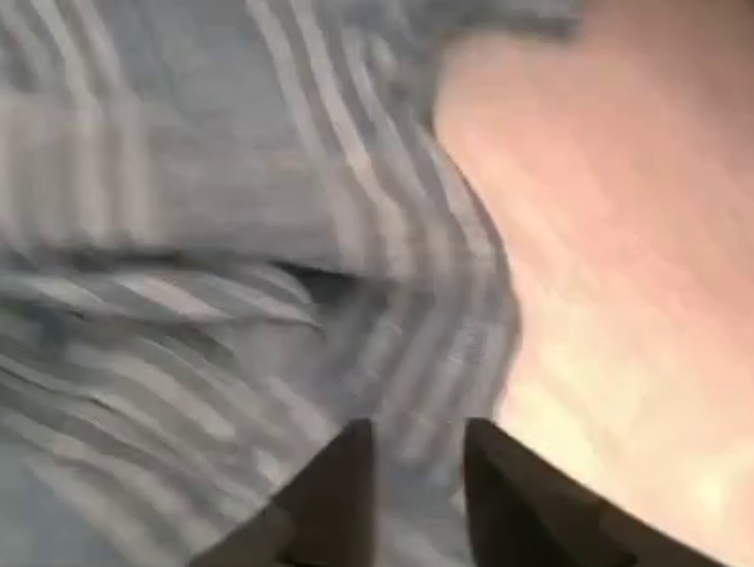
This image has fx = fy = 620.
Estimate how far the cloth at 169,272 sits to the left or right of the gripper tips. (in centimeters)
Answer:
left by 8.9
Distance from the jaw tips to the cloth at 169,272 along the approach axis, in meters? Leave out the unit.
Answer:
0.152
